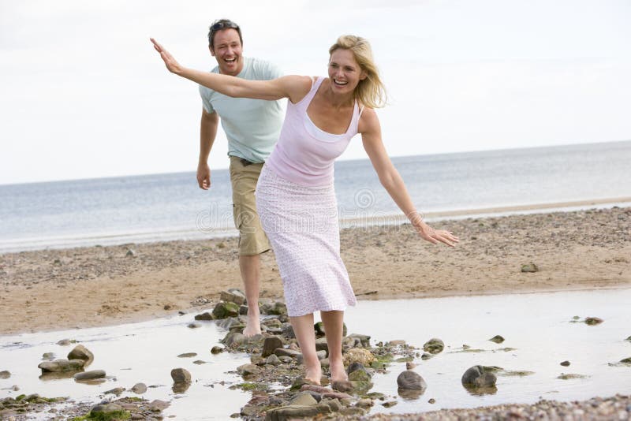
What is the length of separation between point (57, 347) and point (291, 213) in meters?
3.14

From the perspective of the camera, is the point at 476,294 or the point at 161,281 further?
the point at 161,281

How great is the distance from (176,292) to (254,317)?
125 inches

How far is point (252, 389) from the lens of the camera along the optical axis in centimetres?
493

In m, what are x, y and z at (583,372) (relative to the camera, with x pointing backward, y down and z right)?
(-4.70, 0.99, 1.63)

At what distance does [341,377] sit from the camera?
4.86 metres

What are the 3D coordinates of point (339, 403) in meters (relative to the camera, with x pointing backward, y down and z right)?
(-4.34, 1.08, 0.14)

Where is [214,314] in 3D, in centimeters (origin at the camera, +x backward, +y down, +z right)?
(-773, 105, -101)

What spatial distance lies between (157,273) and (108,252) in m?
4.76

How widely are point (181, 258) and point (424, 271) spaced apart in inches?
198

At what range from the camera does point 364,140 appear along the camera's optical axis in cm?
496

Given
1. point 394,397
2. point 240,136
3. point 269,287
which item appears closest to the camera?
point 394,397

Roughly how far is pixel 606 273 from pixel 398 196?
424 cm

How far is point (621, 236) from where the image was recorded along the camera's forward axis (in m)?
10.6

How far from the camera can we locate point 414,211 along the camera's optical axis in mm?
4926

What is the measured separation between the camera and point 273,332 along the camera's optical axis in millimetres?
6684

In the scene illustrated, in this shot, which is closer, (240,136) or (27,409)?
(27,409)

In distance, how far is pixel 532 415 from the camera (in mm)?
3184

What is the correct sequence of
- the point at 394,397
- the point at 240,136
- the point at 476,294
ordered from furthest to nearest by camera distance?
1. the point at 476,294
2. the point at 240,136
3. the point at 394,397

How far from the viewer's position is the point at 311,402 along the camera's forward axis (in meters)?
4.14

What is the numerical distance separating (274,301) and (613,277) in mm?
3590

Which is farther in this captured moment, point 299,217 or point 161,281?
point 161,281

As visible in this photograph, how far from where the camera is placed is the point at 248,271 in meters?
6.48
